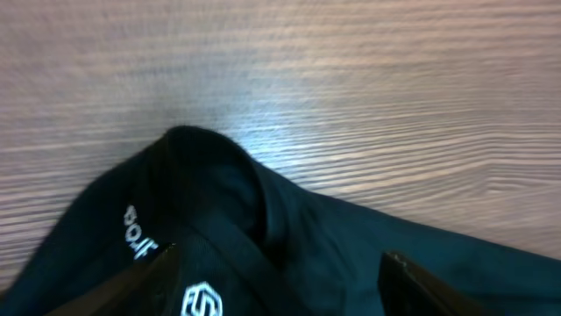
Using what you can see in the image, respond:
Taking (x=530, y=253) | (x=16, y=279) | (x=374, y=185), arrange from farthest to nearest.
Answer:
(x=530, y=253) > (x=374, y=185) > (x=16, y=279)

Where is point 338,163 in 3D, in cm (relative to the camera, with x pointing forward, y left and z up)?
(18.7, -3.7, -0.3)

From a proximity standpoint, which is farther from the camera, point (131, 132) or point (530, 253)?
point (530, 253)

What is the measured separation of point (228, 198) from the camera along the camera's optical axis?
166 millimetres

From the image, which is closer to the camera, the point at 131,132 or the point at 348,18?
the point at 131,132

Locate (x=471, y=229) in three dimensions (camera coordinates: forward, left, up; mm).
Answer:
(214, -143, -54)

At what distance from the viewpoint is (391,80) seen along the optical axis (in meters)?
0.201

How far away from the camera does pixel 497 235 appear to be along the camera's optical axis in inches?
8.68

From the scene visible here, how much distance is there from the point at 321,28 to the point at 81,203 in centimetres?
17.4

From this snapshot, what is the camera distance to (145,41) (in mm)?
159

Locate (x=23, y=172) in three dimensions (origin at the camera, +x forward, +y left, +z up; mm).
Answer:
(141, 130, -7)

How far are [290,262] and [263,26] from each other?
0.147 m

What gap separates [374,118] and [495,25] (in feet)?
0.464

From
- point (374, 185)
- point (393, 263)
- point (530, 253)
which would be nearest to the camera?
point (393, 263)

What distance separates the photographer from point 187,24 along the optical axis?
0.544 ft

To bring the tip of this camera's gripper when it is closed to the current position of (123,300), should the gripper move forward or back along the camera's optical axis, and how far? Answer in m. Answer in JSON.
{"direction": "back", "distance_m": 0.039}

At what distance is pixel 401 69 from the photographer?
0.204 metres

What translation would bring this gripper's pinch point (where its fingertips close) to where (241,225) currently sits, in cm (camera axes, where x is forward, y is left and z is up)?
(7.1, 2.3, -0.5)

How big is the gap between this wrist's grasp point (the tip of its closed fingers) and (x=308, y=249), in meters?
0.087

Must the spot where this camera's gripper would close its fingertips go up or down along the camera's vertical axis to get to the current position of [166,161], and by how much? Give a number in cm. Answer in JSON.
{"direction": "up", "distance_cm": 3.2}

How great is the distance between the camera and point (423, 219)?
7.99 inches

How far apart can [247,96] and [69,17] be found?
0.334 feet

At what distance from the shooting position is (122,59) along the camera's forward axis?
15.6 centimetres

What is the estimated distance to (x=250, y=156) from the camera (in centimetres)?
16.9

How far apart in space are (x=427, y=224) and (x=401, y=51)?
0.126m

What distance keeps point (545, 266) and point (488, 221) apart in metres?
0.066

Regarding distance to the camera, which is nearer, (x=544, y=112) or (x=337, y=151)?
(x=337, y=151)
